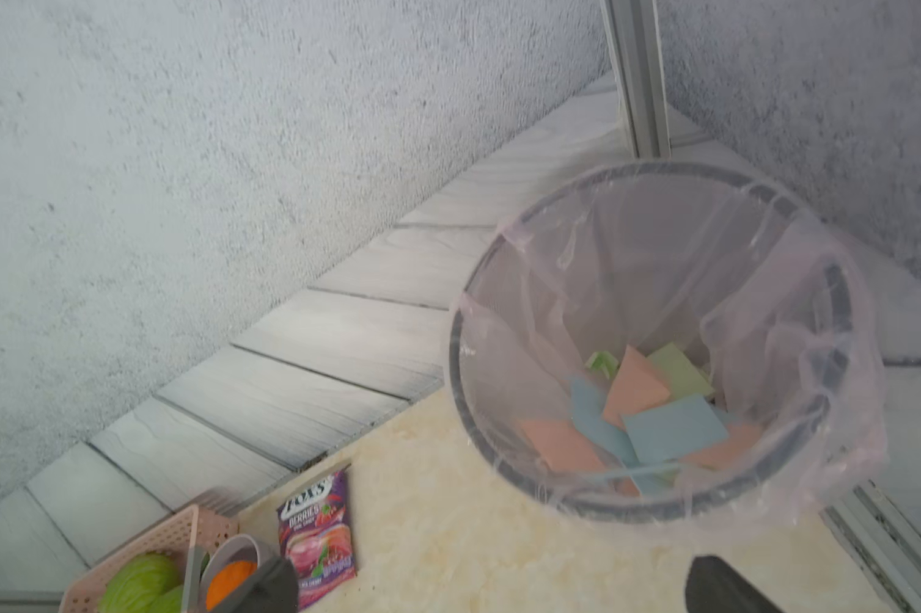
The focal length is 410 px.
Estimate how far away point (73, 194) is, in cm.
36.3
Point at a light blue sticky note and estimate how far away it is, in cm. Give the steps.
Location: (682, 427)
Edge pixels: (631, 442), (717, 416)
Apparent size = sqrt((717 - 631)^2 + (442 - 416)^2) = 90 px
Real size ≈ 7.2 cm
Depth = focal length * real size / apparent size = 410 * 7.2 / 90 = 32.8 cm
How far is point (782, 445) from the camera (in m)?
0.19
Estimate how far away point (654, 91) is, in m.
0.41
